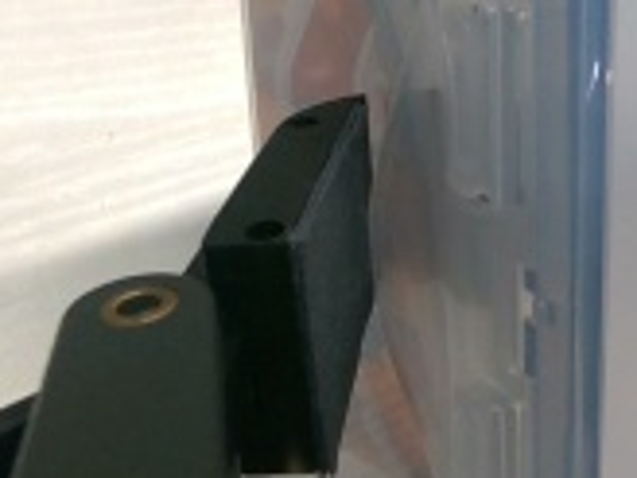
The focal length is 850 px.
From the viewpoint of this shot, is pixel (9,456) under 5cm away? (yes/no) no
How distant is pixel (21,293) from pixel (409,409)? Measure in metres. 0.260m
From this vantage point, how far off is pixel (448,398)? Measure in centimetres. 12.4cm
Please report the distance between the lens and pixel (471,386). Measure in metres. 0.117m
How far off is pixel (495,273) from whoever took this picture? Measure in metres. 0.105m
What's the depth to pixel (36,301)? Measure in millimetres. 365mm
